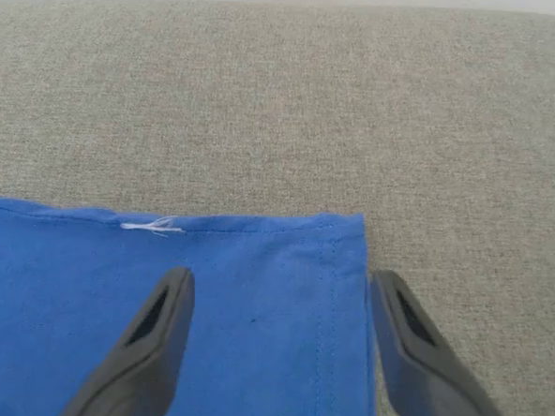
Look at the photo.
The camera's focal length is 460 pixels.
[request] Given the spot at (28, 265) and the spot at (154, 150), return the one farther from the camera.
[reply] The spot at (154, 150)
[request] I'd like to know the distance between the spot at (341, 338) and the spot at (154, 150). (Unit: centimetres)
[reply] 12.4cm
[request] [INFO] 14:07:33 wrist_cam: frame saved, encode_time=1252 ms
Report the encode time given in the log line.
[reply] 1252 ms
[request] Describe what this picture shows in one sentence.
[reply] A blue cloth with stitched edges and a tuft of white threads near its top edge lies on a greyish-brown woven surface, with two dark gripper fingers reaching in from the bottom.
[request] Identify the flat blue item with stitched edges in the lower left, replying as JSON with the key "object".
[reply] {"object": "piece of cloth"}
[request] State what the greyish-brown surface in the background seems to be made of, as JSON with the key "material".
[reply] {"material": "woven fabric"}
